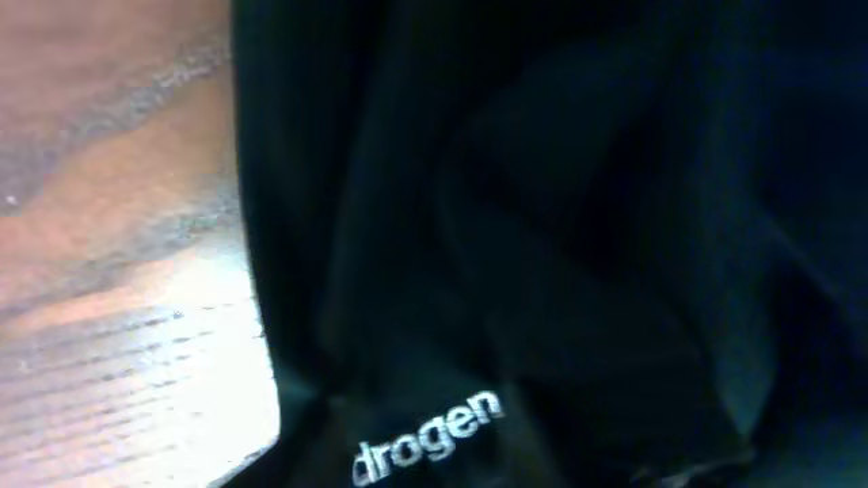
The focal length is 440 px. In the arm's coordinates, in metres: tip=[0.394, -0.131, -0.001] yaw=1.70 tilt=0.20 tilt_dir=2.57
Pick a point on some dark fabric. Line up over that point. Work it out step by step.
Dark fabric: at (552, 176)
Where the gripper would land: (427, 397)
Offset right in the image ≈ 0.026 m
Offset up in the image ≈ 0.047 m
Image right, in the arm's axes = (cos(yaw), sin(yaw)) = (cos(1.70), sin(1.70)) = (-0.129, 0.992)
Image up, in the arm's axes = (-sin(yaw), cos(yaw)) = (-0.992, -0.129)
Move = offset right * image right + offset up * image up = 0.026 * (-0.129, 0.992) + 0.047 * (-0.992, -0.129) = (-0.050, 0.020) m
Goal = tip + move = (0.394, -0.131) + (-0.050, 0.020) = (0.344, -0.111) m
Length of the move = sqrt((-0.050)^2 + 0.020^2) = 0.054 m
Already lined up (within 0.02 m)? 0.054 >= 0.02, so no
